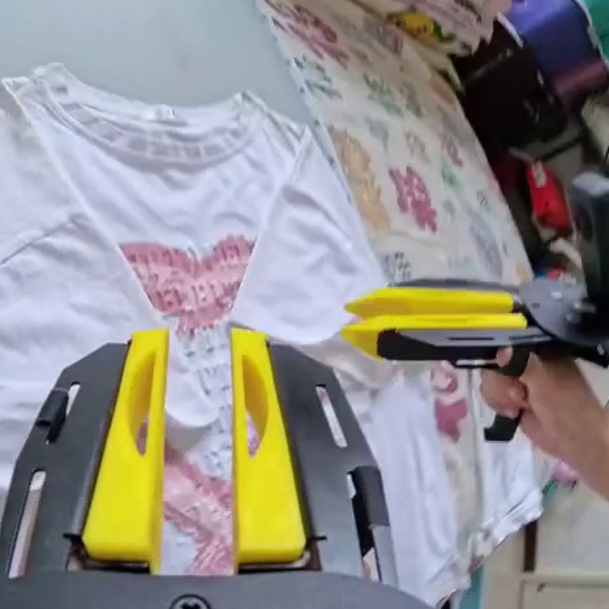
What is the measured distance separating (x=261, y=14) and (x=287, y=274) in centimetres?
63.2

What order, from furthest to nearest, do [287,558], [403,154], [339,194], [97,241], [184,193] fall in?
[403,154]
[339,194]
[184,193]
[97,241]
[287,558]

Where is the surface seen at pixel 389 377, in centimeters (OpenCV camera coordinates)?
(12.6, 10.3, 53.3)

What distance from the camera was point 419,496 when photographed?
0.536 meters

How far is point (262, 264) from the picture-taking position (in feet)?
1.400

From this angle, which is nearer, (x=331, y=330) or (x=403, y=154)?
(x=331, y=330)

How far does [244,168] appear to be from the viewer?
0.459m

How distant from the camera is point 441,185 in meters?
0.932

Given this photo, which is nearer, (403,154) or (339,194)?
(339,194)

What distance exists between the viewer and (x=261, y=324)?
0.397 m

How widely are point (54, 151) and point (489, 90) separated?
2.146 metres

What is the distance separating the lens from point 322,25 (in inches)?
33.71

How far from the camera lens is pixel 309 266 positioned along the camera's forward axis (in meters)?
0.476

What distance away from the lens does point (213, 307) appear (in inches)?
14.52

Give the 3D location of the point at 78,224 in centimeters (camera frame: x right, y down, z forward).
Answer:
(-20.8, -8.0, 29.6)

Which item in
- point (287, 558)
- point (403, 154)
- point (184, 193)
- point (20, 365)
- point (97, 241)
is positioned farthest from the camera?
point (403, 154)

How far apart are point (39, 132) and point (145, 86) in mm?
164

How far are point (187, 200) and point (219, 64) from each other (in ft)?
0.961

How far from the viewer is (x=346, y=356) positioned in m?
0.464

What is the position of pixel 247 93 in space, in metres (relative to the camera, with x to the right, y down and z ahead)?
(-0.072, -0.330, 0.520)

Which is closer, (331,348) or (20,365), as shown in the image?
(20,365)

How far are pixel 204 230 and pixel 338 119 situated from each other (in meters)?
0.451

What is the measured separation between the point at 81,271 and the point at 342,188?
1.426 ft
